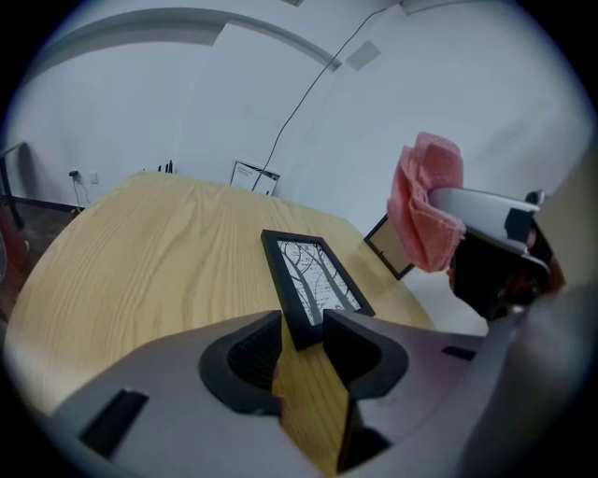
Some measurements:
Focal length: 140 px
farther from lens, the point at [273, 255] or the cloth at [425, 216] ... point at [273, 255]
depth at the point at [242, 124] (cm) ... 62.5
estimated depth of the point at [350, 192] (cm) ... 49.3
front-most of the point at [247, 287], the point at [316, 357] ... point at [316, 357]
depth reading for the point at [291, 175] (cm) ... 87.3
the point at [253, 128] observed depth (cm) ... 65.6
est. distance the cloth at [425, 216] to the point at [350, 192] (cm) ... 45.1
